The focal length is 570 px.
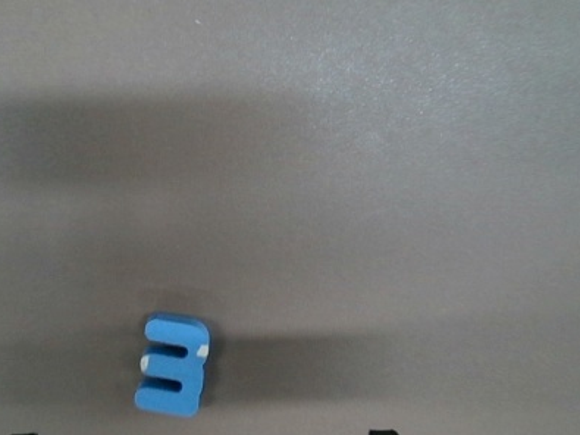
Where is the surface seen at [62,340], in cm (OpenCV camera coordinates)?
(-8.5, 4.6, 20.5)

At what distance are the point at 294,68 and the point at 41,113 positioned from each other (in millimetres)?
88

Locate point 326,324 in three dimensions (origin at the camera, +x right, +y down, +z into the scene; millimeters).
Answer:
(13, 39, 211)

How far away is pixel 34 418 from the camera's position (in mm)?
210

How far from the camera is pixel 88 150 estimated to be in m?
0.193

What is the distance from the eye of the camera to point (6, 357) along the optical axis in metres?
0.205

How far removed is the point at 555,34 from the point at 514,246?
0.072 m

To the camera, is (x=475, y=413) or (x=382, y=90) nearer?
(x=382, y=90)

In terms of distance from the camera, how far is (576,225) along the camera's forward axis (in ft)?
0.689

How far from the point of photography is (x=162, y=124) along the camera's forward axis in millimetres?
194

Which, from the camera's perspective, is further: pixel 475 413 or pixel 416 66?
pixel 475 413

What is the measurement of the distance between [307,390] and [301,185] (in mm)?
78

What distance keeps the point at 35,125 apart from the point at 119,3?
5.0 centimetres

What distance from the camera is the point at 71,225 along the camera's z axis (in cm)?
19.8

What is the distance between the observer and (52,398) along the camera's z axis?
0.685 ft

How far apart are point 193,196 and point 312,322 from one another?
2.50 inches

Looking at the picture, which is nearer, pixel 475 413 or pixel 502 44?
pixel 502 44

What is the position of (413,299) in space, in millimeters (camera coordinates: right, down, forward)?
(45, 30, 211)

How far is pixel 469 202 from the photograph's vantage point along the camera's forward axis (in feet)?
0.676

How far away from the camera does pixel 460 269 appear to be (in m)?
0.210

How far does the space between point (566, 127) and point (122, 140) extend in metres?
0.153
